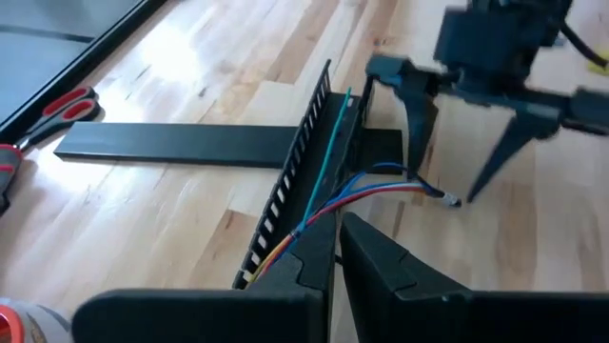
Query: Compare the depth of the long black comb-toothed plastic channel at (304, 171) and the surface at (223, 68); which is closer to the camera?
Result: the long black comb-toothed plastic channel at (304, 171)
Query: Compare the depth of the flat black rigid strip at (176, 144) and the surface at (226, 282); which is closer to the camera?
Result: the surface at (226, 282)
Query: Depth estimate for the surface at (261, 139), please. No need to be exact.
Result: Looks like 34 cm.
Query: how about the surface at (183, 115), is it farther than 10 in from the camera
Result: yes
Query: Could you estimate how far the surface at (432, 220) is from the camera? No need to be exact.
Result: It's roughly 27 cm from the lens.
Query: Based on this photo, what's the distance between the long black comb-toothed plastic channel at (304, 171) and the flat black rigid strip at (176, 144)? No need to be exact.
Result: Roughly 15 cm in a straight line.
